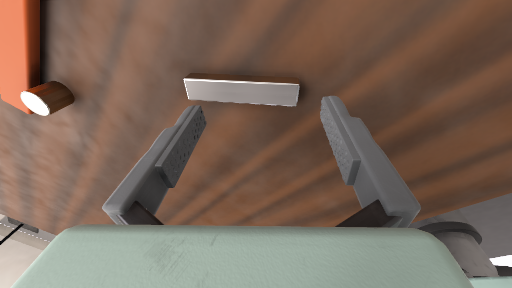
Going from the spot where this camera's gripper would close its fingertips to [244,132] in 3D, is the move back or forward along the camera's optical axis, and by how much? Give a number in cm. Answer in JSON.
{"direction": "forward", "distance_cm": 7.0}

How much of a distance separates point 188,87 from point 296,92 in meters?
0.090

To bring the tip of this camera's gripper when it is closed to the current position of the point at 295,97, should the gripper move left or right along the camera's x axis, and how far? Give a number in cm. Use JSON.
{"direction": "right", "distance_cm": 2.9}

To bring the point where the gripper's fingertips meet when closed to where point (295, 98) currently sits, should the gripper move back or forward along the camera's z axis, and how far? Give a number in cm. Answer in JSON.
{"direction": "forward", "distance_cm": 2.2}

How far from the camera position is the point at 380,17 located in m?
0.128

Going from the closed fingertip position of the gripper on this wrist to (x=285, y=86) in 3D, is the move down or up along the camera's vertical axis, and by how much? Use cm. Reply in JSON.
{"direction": "up", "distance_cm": 2.2}

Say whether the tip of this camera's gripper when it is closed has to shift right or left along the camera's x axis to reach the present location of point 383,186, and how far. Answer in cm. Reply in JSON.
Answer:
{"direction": "right", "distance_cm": 3.9}

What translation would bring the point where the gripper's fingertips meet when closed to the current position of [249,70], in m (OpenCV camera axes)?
(-0.009, -0.040, 0.030)

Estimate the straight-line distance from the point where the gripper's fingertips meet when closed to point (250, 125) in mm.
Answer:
64

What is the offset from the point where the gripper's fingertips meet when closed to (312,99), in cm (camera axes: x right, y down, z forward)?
(4.7, -1.7, 3.7)

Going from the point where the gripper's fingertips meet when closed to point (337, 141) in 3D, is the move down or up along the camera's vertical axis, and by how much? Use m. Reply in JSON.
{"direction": "down", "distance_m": 0.021}

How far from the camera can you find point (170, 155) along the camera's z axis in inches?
3.69

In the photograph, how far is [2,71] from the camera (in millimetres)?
186

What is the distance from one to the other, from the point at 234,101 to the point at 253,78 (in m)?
0.025

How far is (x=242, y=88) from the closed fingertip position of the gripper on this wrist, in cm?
3.5

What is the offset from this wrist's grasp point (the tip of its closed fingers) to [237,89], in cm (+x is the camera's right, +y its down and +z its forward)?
(-1.8, -2.2, 2.5)

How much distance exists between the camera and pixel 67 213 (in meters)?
0.396

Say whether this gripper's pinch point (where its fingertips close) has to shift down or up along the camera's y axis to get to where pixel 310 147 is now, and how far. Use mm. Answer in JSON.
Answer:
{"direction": "down", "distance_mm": 26}

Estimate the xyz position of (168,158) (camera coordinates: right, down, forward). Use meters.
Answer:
(-0.042, 0.007, 0.092)

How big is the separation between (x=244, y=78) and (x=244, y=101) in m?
0.019
